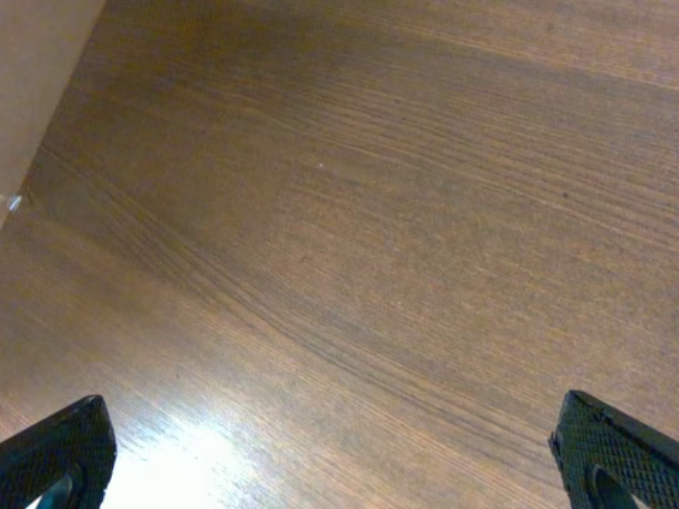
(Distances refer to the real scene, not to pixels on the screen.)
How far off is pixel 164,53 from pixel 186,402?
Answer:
354 mm.
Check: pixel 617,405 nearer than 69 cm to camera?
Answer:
Yes.
